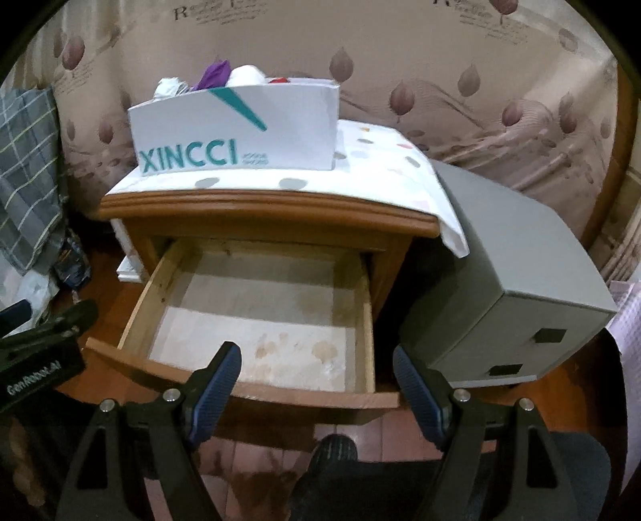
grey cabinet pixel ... (513, 273)
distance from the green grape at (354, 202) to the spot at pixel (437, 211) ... not in frame
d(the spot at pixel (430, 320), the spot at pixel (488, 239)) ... 18.3 cm
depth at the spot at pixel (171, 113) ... 22.2 cm
